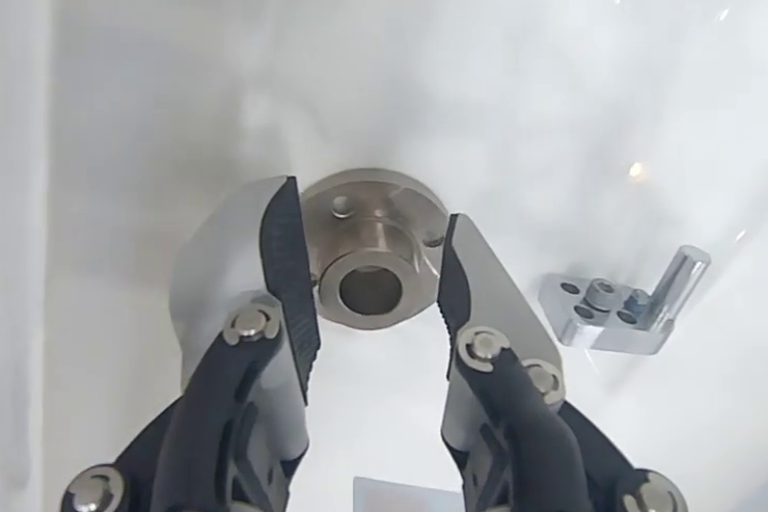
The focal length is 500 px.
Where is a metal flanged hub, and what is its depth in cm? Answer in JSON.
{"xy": [371, 289], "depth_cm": 14.5}
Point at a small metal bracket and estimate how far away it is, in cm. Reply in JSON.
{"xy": [611, 313], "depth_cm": 16.8}
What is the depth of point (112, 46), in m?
0.13
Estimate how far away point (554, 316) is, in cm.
17.3
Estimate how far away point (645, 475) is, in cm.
7.4
